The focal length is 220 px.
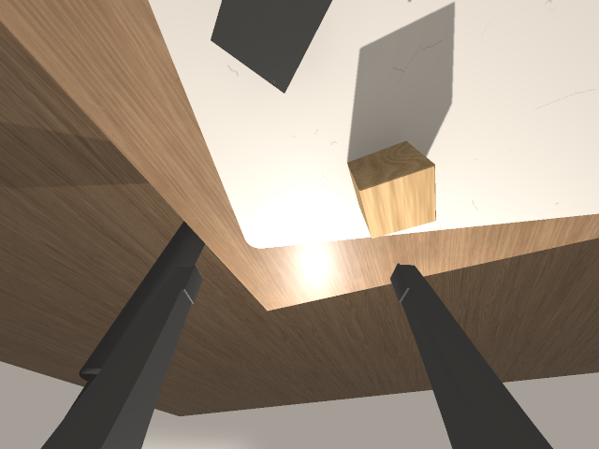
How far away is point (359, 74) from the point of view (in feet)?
0.397

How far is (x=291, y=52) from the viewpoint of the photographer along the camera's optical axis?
8.2 cm

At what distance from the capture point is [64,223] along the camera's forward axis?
1249 mm

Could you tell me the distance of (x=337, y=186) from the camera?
16.5 centimetres

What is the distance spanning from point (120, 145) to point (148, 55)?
63mm

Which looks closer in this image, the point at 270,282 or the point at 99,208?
the point at 270,282

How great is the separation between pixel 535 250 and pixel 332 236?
200mm

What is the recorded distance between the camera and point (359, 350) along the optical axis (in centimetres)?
233.7

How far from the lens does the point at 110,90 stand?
0.127 meters

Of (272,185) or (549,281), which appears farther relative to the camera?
(549,281)

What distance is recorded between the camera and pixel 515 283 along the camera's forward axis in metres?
1.604

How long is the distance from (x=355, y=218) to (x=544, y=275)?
2.214 m

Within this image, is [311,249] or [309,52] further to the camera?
[311,249]

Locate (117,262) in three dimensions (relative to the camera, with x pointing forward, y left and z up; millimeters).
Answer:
(1459, 1235, -257)

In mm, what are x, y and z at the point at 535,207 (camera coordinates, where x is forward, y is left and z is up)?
(177, -194, 14)

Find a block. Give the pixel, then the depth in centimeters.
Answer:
[269,35], 7.9 centimeters

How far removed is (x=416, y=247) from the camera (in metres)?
0.207

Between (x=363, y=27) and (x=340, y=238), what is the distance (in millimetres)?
145

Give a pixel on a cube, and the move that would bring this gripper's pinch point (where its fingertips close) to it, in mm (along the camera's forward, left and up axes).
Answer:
[394, 189], offset (6, -55, 45)
